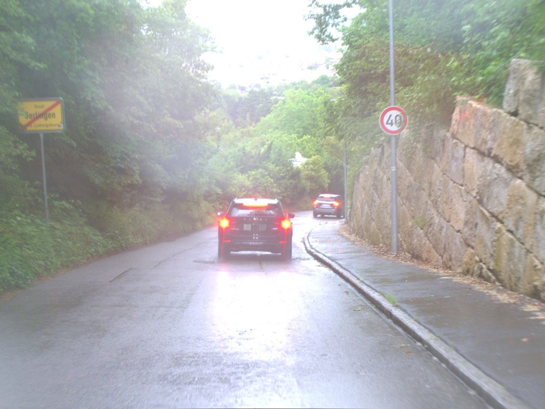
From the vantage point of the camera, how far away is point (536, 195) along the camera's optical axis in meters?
14.2

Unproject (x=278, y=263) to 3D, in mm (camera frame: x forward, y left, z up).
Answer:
(24564, -125, -1244)

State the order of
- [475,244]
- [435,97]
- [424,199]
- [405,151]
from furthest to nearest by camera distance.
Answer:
1. [405,151]
2. [424,199]
3. [435,97]
4. [475,244]

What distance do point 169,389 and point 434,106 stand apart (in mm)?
14214

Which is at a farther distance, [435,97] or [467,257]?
[435,97]

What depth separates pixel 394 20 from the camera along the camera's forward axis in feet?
145

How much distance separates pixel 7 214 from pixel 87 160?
383 inches

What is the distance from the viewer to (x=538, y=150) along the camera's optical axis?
14053 mm

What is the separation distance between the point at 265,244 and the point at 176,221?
1543cm

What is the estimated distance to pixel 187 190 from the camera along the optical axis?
46.9 m

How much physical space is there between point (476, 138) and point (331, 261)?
26.0 ft

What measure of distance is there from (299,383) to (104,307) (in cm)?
610

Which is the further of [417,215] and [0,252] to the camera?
[417,215]

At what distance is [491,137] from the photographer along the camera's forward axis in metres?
17.3

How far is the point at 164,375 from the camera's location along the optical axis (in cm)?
953

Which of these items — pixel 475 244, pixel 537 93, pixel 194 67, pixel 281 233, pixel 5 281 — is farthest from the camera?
pixel 194 67

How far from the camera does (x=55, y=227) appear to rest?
836 inches

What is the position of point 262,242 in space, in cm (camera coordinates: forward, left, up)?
(2635, 22, -84)

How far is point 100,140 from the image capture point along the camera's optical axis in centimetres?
2804

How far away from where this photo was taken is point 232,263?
24152 millimetres

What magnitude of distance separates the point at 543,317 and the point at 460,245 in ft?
25.0

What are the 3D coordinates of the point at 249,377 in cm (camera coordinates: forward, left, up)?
(943, 18, -139)
